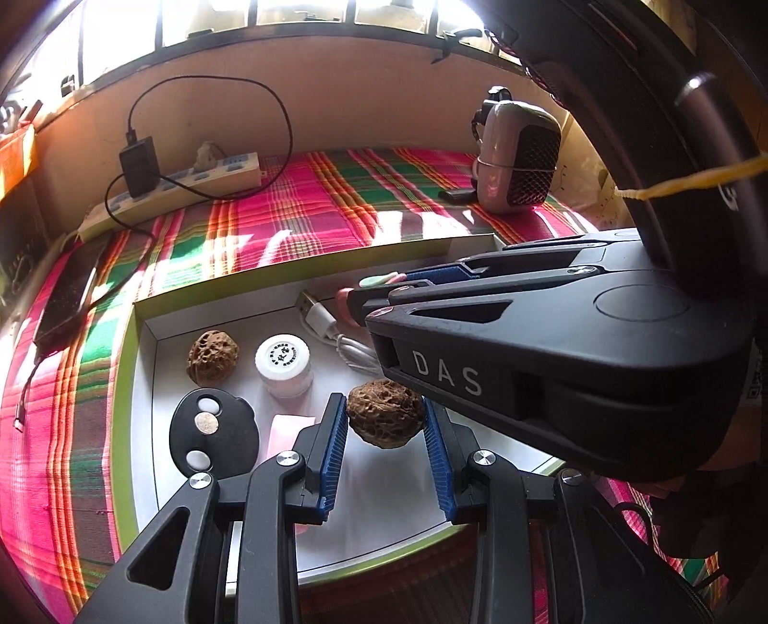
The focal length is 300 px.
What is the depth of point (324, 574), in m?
0.067
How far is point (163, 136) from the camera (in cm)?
26.3
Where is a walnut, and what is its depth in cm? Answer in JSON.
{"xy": [385, 412], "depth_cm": 10.1}
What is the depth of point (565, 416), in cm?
3.3
